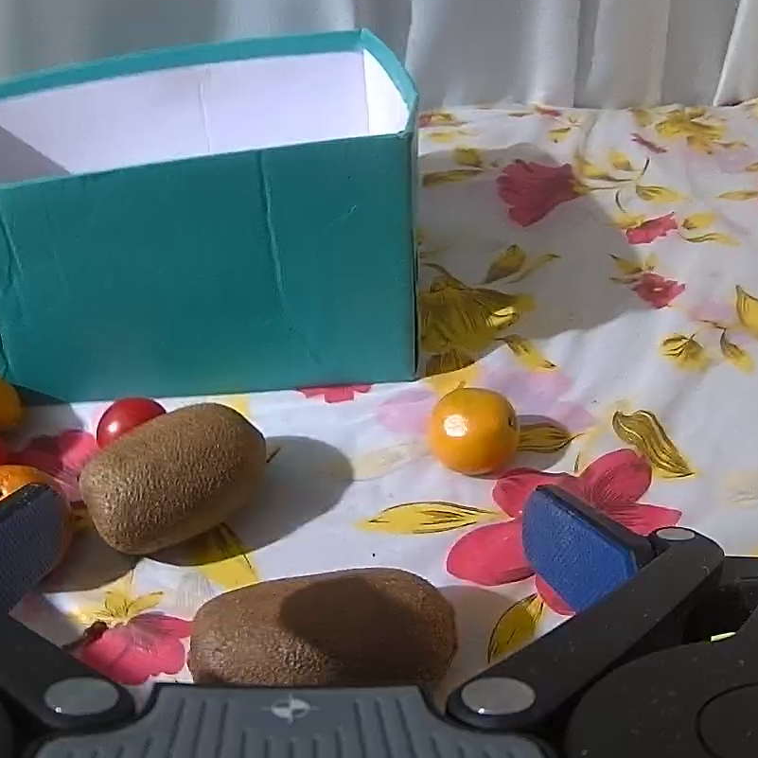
The distance between the lens and the box is 26.4cm.
The distance between the lens and the small orange fruit at [471, 428] is 24.2cm.
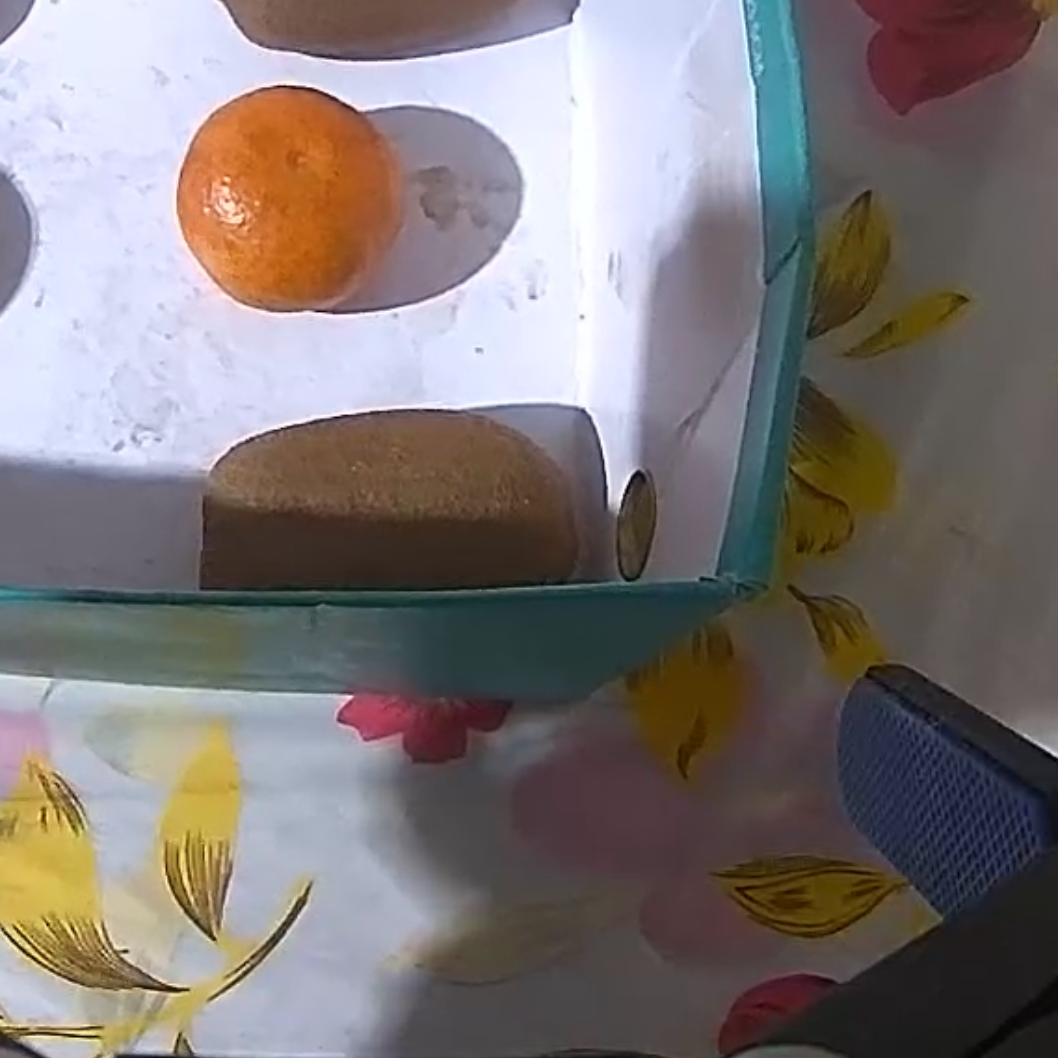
The distance between the lens and the orange fruit at [285, 186] is 26.3cm.
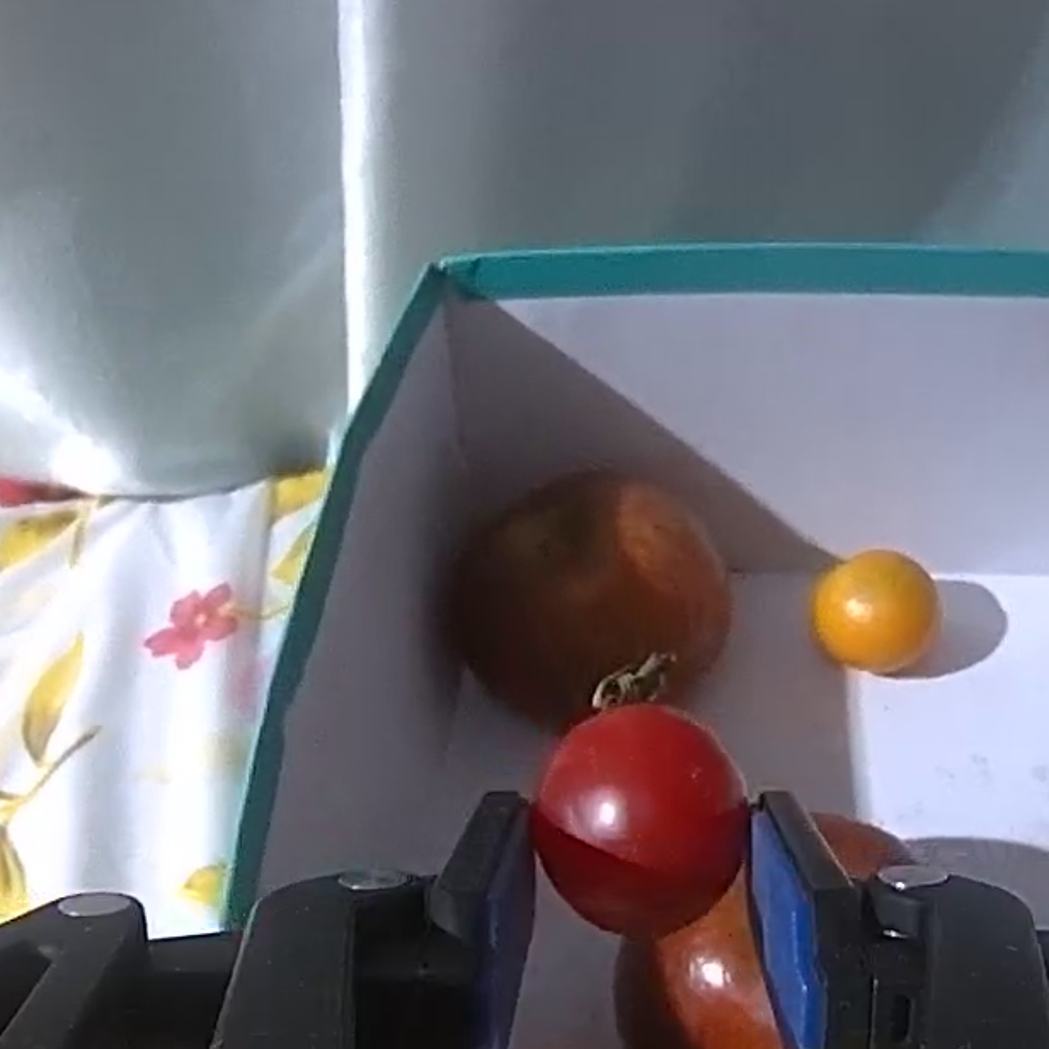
The distance between the lens and the yellow tomato at [877, 608] is 31.8cm.
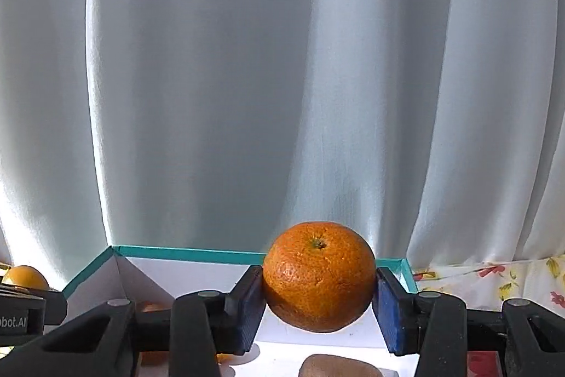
The distance between the lens and the orange fruit at [318, 267] is 11.5cm.
